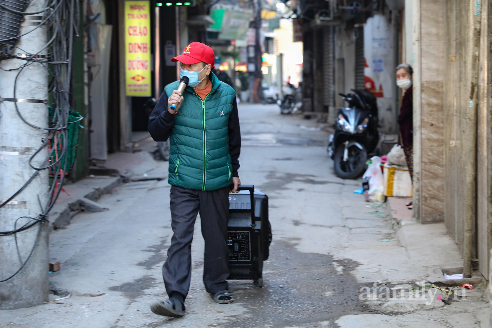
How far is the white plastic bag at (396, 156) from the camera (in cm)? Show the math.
Endpoints: (396, 143), (396, 165)
True span ≈ 28.1 cm
Span in pixels = 165 - 143 = 22 px
Focal length ≈ 530 px
Depth = focal length · true span / span in pixels = 530 · 28.1 / 22 = 677.0 cm
